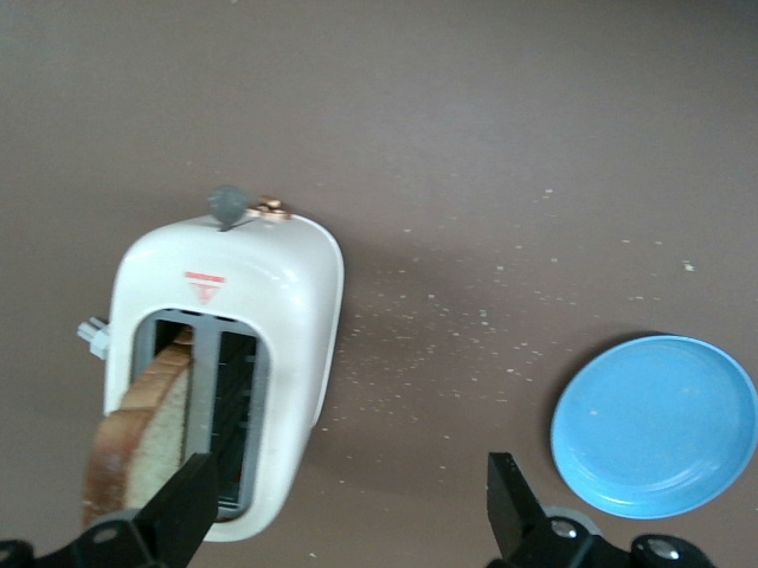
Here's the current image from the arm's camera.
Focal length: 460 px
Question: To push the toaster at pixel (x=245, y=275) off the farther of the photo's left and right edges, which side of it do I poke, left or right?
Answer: left

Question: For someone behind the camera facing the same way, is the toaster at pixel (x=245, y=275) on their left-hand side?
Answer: yes

